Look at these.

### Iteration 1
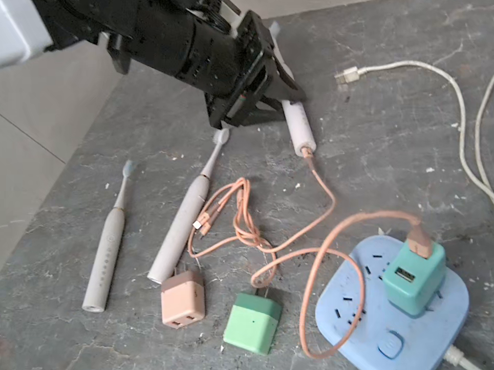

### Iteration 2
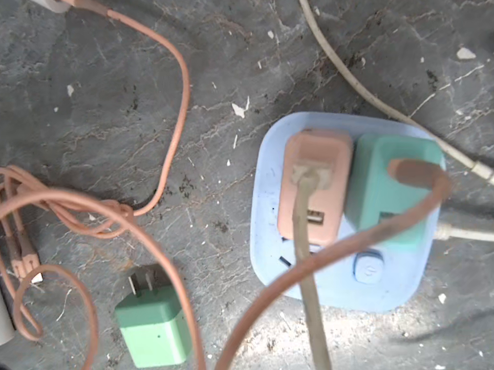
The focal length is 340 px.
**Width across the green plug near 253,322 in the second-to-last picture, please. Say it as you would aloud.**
Five centimetres

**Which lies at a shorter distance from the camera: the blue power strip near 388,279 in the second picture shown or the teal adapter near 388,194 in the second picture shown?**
The teal adapter

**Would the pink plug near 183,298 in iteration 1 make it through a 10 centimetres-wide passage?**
Yes

